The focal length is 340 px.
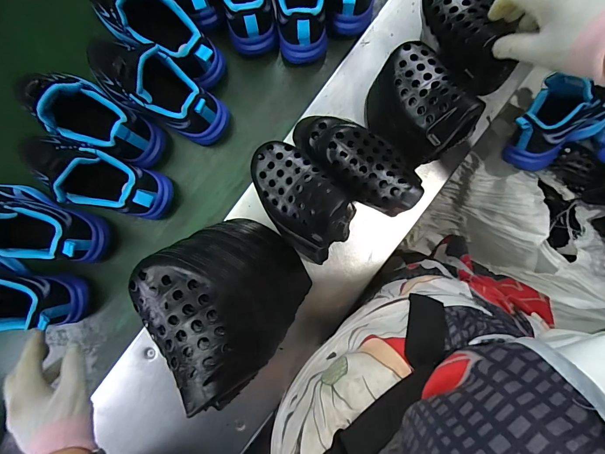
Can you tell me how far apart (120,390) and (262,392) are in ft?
0.721

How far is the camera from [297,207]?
350mm

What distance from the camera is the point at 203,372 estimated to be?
11.50 inches

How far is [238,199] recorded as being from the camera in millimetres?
520

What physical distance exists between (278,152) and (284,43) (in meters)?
0.255

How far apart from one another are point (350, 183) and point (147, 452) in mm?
529

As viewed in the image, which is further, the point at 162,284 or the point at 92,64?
the point at 92,64

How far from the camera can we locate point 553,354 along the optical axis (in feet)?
0.556

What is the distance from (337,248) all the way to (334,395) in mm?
262

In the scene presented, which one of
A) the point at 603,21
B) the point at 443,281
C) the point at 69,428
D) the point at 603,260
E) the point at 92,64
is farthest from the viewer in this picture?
the point at 603,260

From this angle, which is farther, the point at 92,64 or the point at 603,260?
the point at 603,260

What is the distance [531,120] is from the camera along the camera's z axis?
55.3 cm

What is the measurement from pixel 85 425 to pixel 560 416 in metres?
0.394

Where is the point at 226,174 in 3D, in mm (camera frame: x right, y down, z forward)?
(-120, -83, 539)

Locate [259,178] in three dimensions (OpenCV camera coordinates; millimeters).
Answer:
(-46, -52, 363)

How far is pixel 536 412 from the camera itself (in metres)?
0.142

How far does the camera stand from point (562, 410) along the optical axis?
0.143 metres

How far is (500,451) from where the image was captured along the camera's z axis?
5.37 inches

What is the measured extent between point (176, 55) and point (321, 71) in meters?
0.225

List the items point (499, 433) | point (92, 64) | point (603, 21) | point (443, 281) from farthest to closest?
1. point (92, 64)
2. point (443, 281)
3. point (603, 21)
4. point (499, 433)

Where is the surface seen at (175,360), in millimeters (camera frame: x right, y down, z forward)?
(-112, 118, 300)

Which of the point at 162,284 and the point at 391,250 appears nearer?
the point at 162,284

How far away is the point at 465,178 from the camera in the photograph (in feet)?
2.358
